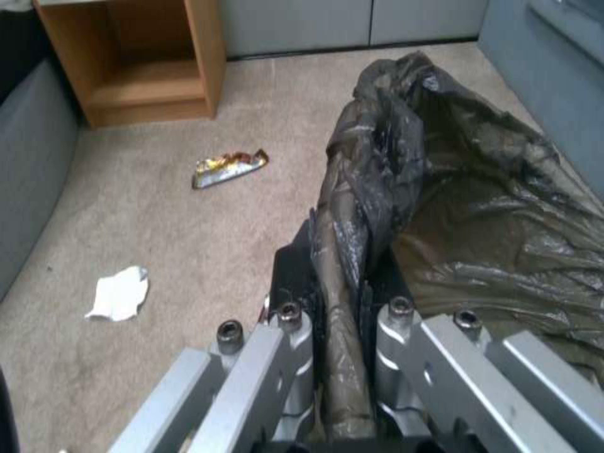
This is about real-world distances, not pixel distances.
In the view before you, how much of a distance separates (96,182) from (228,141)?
1.182 feet

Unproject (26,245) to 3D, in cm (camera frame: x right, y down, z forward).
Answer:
(-61.5, 2.3, 68.1)

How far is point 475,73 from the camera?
1.055 meters

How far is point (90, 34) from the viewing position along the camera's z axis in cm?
93.6

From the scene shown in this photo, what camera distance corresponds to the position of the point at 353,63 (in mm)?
1131

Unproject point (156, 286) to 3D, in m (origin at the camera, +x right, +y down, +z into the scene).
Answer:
(-0.300, 0.086, 0.639)

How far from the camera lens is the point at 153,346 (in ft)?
1.860

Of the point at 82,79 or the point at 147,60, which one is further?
the point at 147,60

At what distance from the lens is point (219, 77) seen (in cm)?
103.2

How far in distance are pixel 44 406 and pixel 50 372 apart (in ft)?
0.154

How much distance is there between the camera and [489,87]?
3.287 ft

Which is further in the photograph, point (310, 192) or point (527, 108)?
point (527, 108)

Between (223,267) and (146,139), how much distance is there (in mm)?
479

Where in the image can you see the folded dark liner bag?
[391,163]

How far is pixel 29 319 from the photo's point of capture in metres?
0.604

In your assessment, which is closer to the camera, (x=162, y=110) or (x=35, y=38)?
(x=35, y=38)

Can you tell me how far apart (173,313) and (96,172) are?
464 millimetres

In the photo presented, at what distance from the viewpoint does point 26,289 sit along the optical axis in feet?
2.110
